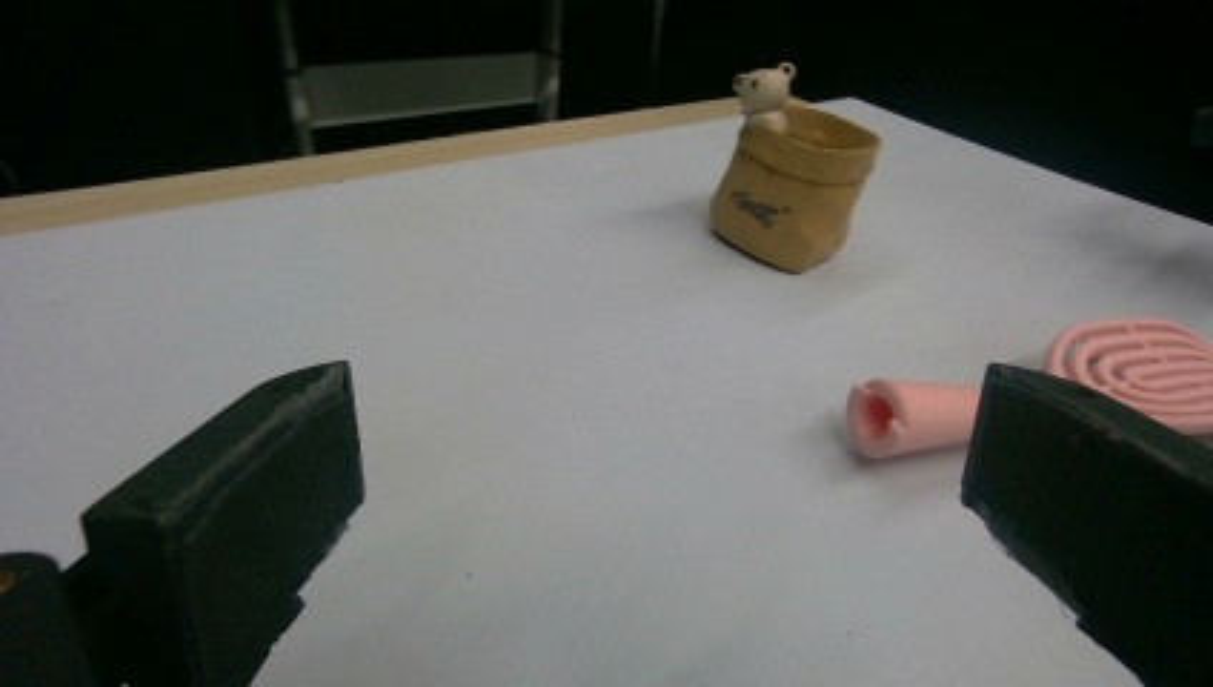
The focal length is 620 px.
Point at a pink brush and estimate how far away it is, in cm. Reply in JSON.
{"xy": [1140, 359], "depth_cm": 28.2}
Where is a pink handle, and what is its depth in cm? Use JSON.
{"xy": [908, 416], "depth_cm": 23.0}
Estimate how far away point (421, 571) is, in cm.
19.0
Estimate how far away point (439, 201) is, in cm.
39.8
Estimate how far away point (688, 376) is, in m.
0.285
